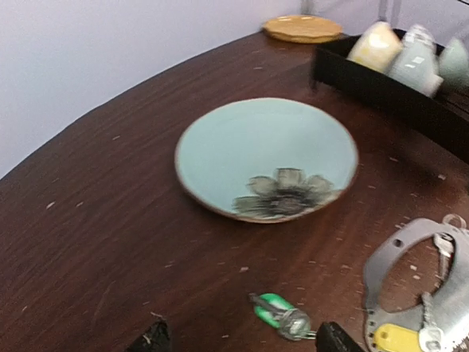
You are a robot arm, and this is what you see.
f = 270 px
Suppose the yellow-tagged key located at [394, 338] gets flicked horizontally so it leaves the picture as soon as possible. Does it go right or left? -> right
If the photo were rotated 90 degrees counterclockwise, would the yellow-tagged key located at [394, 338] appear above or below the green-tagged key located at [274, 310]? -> above
